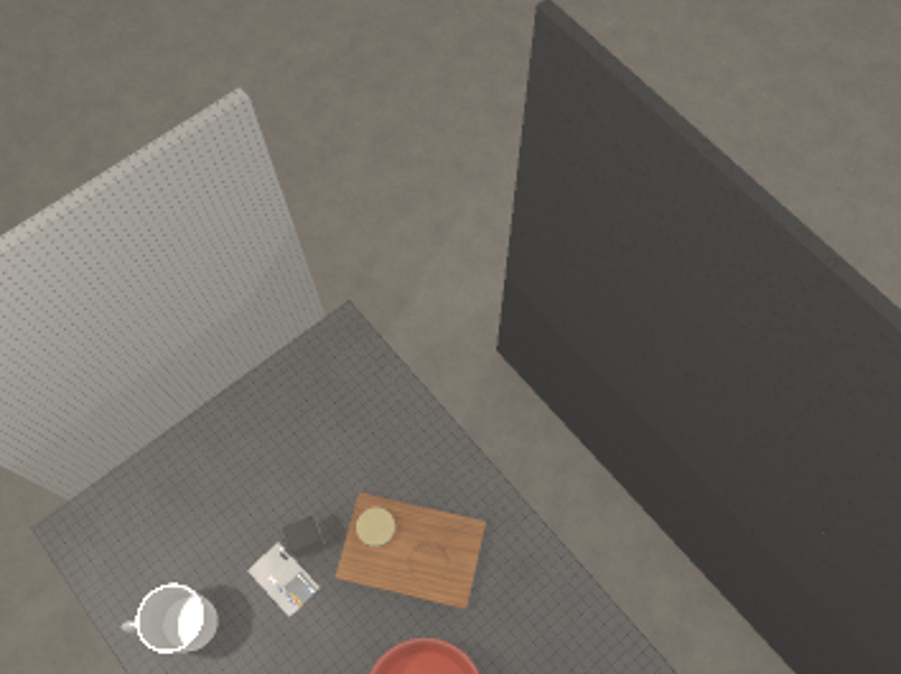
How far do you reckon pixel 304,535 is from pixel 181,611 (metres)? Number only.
0.189
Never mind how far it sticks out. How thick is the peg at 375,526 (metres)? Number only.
0.052
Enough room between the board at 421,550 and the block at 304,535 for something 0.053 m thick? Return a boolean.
False
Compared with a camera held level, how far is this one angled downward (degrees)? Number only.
65
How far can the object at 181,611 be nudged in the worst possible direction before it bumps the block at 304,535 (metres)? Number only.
0.120
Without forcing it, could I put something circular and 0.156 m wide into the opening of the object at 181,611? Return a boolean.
False
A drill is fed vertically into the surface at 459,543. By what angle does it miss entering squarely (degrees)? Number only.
1
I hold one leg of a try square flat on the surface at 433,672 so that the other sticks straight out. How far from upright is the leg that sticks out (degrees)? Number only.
0
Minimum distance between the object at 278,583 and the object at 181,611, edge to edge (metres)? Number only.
0.061
